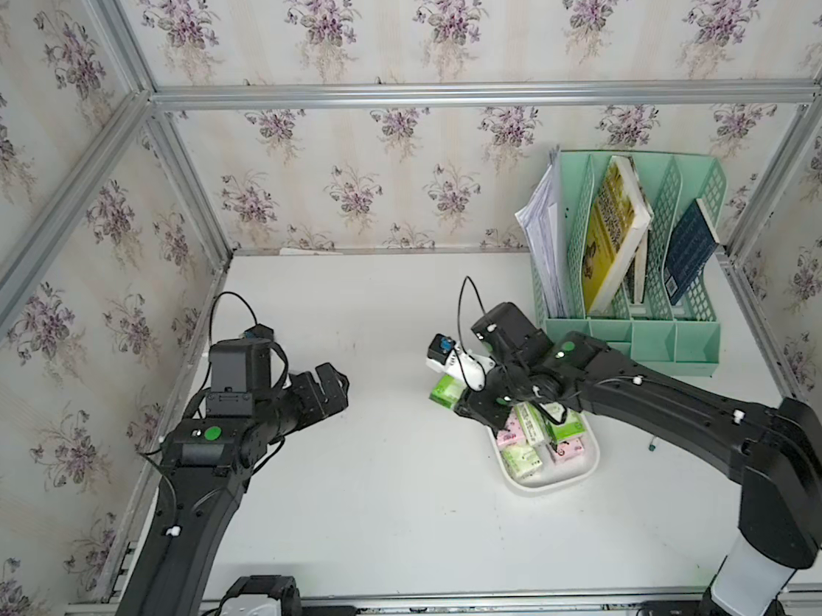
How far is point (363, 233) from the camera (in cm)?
123.7
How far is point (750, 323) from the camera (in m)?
1.129
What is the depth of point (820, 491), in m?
0.484
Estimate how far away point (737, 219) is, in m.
1.213
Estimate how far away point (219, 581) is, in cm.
66.8
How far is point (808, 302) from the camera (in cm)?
105.9
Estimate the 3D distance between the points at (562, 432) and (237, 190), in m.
0.825
